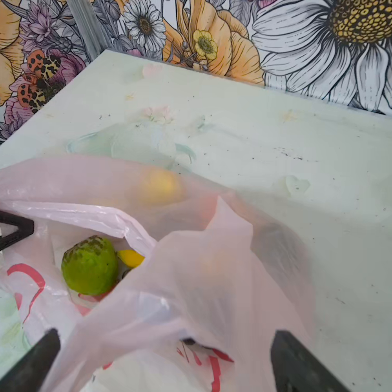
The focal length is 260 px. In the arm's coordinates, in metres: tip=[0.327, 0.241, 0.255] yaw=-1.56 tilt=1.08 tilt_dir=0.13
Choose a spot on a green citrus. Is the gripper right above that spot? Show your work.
Green citrus: at (88, 271)
Where the gripper would land: (212, 375)
Offset right in the image ≈ -0.121 m
Offset up in the image ≈ 0.091 m
Image right, in the arm's axes = (cos(yaw), sin(yaw)) = (cos(-1.56), sin(-1.56)) = (0.011, -1.000)
Image up, in the arm's axes = (-sin(yaw), cos(yaw)) = (1.000, 0.011)
Move = offset right × image right + offset up × image up = -0.121 × (0.011, -1.000) + 0.091 × (1.000, 0.011) = (0.090, 0.122) m
New position = tip + move = (0.327, 0.241) + (0.090, 0.122) = (0.417, 0.363) m
Distance to move = √(0.090² + 0.122²) = 0.152 m
Lined up (within 0.02 m)? 0.152 ≥ 0.02, so no
